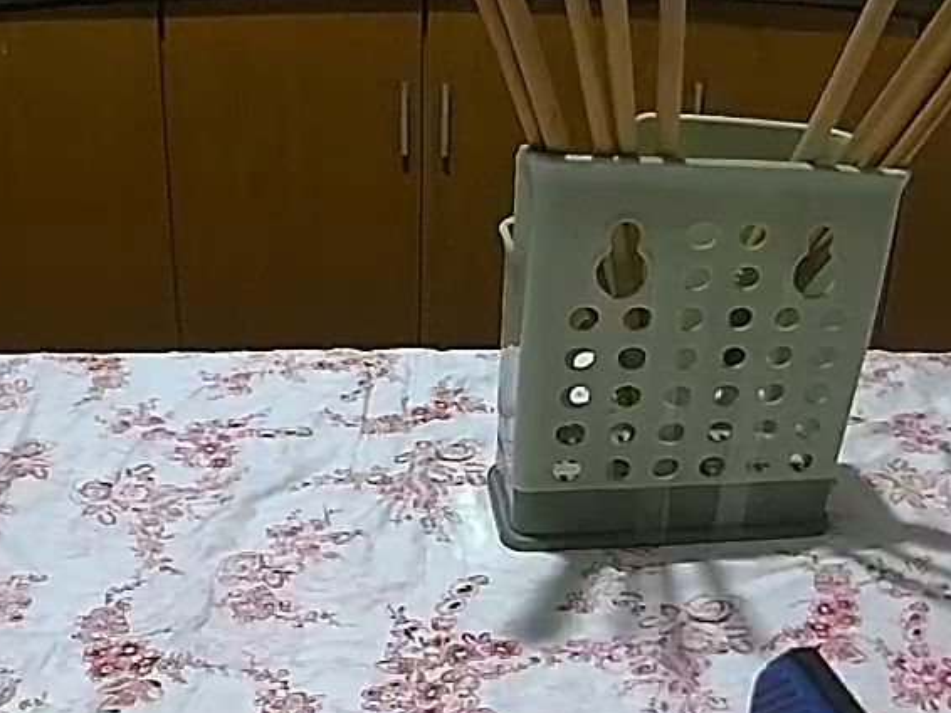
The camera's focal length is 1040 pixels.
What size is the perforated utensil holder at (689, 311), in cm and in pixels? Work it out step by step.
Physical size ≈ 15.5 cm
Edge pixels: (688, 541), (708, 118)
Size in pixels = √((708 - 688)² + (541 - 118)²) = 423 px
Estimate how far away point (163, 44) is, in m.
1.443
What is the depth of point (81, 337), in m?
1.644
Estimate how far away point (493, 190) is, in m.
1.536
